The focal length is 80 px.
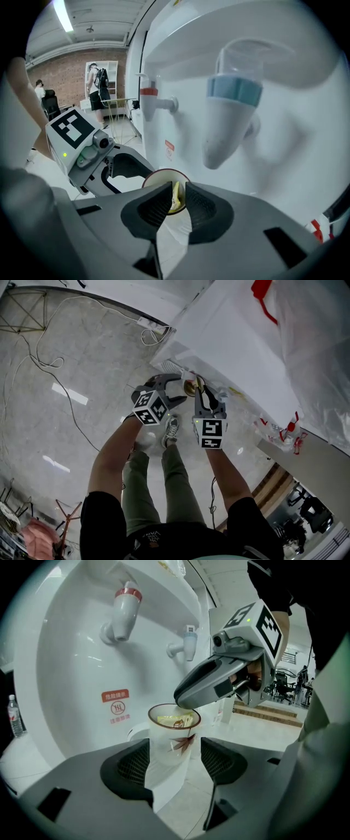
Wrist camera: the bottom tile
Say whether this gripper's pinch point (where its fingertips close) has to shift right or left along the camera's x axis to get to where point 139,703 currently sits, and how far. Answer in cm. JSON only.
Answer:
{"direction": "left", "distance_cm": 6.8}

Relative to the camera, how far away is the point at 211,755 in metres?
0.068

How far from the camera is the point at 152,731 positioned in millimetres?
103

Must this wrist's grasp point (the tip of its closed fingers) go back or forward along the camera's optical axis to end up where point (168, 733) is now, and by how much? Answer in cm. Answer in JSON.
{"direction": "back", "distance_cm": 1.9}

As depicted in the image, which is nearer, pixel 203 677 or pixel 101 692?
pixel 101 692

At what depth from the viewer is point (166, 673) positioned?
6.43 inches

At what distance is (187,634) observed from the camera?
11.9 cm

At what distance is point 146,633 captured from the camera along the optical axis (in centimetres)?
10.9

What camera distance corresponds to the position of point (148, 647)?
0.396 feet

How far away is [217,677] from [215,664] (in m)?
0.051

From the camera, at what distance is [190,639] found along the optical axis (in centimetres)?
12.1

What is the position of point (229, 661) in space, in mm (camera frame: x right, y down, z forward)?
(75, -53, 97)

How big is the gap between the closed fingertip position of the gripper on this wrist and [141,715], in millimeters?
77

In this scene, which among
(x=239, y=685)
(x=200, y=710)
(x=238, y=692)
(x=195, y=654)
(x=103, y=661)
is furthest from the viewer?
(x=200, y=710)

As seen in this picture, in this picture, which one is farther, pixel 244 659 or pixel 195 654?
pixel 195 654

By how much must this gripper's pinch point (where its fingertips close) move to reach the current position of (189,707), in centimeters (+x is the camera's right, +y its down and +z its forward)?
(1.2, -4.3, 1.2)

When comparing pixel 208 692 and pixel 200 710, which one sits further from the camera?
pixel 200 710

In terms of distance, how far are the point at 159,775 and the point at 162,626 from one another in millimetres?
364

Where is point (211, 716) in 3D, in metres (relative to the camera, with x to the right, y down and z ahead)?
(0.285, 0.137, 0.622)

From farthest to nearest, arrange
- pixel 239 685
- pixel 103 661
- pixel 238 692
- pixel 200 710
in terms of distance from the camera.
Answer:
pixel 200 710 > pixel 238 692 > pixel 239 685 > pixel 103 661

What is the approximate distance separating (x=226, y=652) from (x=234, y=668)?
48 mm

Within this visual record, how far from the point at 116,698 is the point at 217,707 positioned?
3.048 feet

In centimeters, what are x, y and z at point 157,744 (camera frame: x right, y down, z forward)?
(-2.4, 5.9, 10.1)

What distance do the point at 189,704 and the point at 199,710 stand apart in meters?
0.459

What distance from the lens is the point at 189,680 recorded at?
0.147 meters

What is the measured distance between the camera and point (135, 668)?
0.369 ft

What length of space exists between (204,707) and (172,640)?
0.501 meters
